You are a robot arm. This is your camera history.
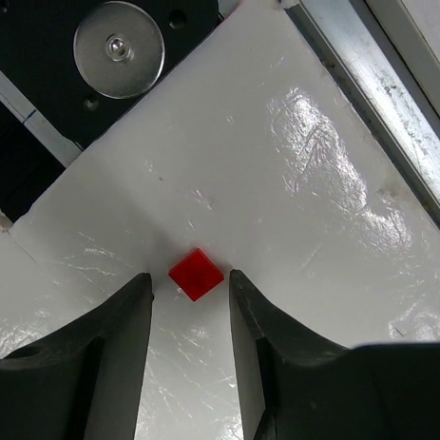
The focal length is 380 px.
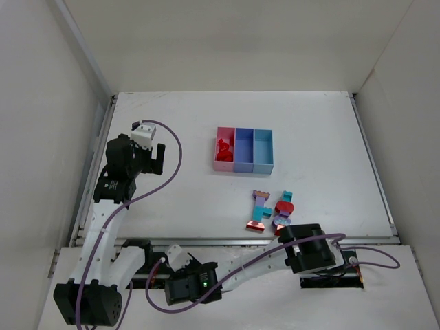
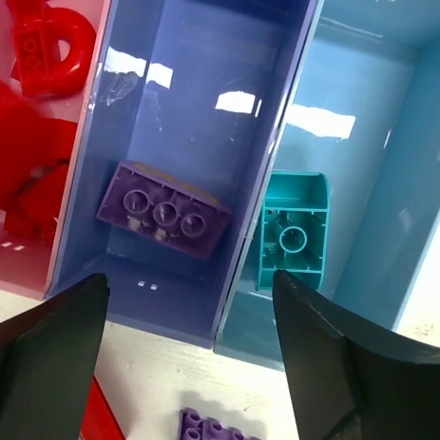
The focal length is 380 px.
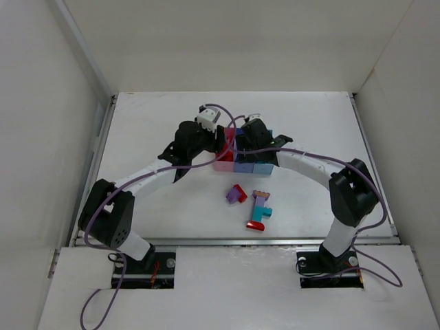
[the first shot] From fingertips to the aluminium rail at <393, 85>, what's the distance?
118 millimetres
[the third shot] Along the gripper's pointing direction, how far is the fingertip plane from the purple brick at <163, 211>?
50 millimetres
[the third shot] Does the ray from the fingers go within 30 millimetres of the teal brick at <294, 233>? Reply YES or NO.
NO
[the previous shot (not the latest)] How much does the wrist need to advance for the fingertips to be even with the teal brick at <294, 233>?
35 millimetres
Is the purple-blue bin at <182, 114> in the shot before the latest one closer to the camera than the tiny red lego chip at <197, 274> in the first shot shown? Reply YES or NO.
NO
